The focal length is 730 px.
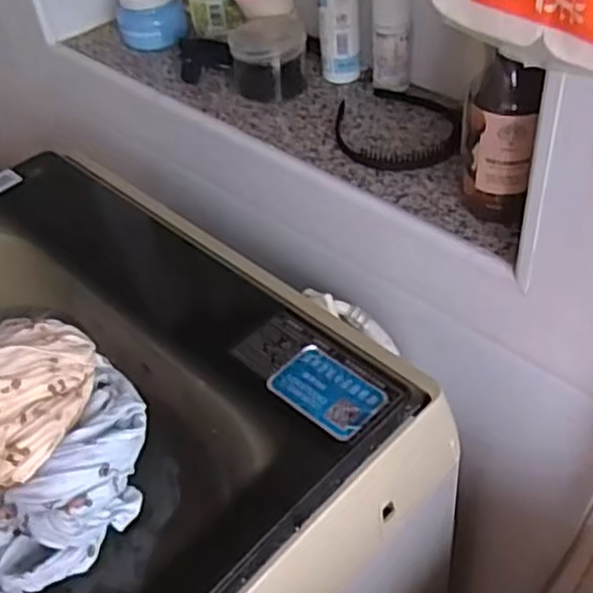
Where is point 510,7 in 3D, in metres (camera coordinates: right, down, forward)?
(0.086, -0.115, 0.290)

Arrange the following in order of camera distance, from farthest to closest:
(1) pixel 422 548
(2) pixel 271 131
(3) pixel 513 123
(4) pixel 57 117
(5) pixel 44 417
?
(4) pixel 57 117
(2) pixel 271 131
(1) pixel 422 548
(3) pixel 513 123
(5) pixel 44 417

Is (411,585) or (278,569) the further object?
(411,585)

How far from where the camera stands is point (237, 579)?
471 mm

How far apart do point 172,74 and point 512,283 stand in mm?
499

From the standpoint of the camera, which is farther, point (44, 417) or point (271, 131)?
point (271, 131)

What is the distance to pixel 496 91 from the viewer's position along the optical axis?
1.848ft

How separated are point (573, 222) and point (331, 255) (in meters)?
0.34

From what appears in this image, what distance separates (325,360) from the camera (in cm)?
57.4

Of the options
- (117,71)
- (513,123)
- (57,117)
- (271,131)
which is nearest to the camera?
(513,123)

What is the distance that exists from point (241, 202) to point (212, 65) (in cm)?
16.9

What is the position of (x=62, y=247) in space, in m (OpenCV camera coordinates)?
(-0.352, -0.073, 1.108)

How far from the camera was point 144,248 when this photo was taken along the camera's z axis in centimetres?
119.2

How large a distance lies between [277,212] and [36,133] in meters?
1.39

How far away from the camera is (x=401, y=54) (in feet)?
2.53

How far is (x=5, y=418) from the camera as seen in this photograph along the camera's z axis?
45.1 centimetres

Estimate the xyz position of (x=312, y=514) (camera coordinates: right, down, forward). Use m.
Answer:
(0.011, 0.150, 0.498)

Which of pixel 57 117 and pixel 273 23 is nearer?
pixel 273 23

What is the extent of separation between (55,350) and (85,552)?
13.3 centimetres

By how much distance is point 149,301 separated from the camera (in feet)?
4.00

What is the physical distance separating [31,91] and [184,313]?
3.400ft

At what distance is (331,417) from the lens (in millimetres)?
537

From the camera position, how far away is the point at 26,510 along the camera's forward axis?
1.480 ft
